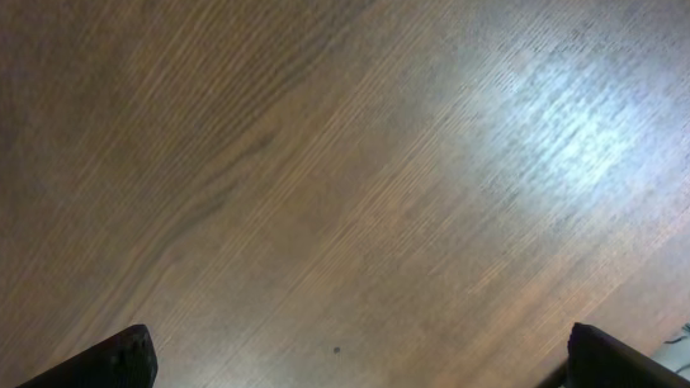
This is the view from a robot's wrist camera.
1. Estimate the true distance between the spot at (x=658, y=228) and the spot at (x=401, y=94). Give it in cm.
Straight line: 22.8 cm.
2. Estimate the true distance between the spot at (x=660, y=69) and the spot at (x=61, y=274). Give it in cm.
Straight line: 39.6 cm.
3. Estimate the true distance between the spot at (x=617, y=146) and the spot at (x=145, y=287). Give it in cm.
Straight line: 32.4 cm.
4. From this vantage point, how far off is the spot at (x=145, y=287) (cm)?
Somewhere near 26.5 cm.
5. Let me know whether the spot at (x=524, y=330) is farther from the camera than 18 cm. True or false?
True
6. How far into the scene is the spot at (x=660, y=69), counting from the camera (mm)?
It's roughly 255 mm from the lens.
